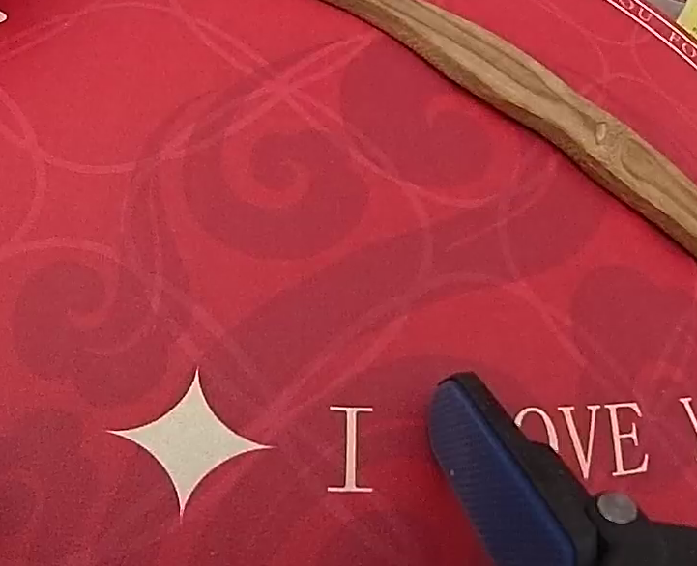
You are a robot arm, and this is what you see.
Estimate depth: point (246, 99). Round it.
0.16 m
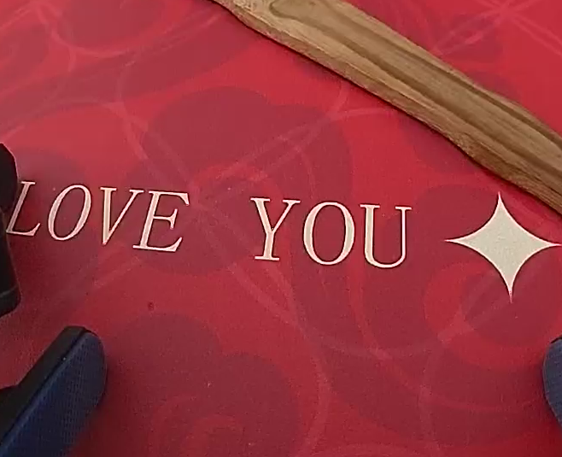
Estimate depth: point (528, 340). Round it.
0.11 m
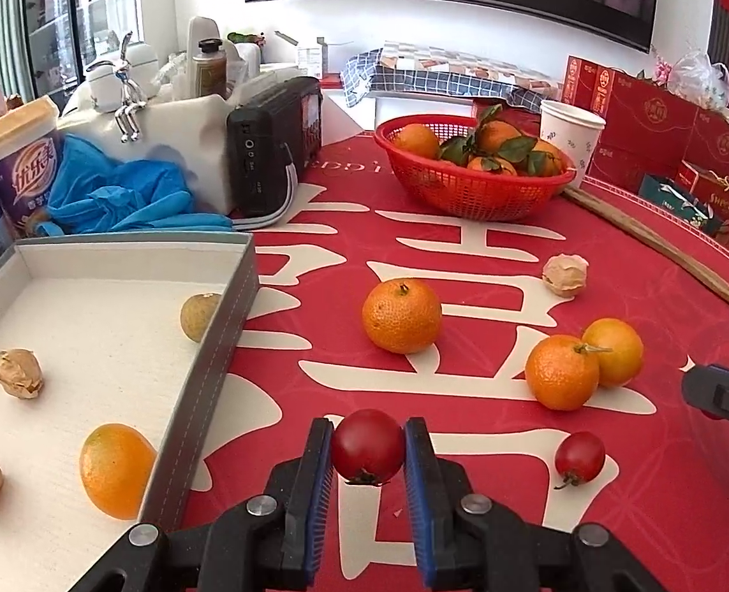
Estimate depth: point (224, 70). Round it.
0.23 m
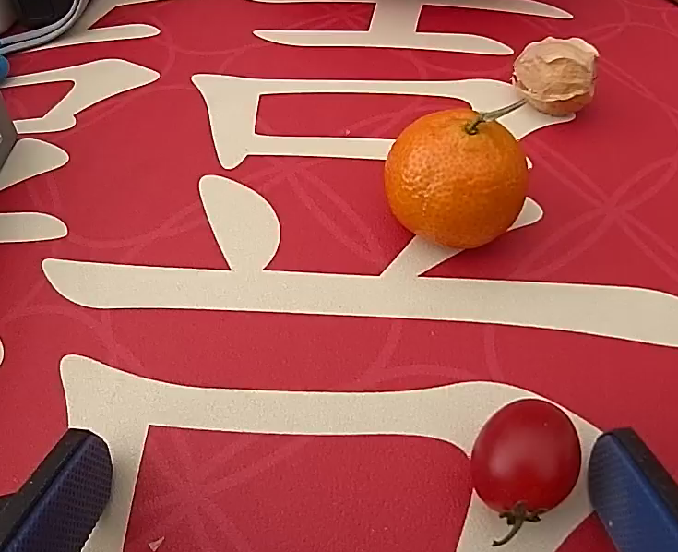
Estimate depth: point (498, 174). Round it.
0.12 m
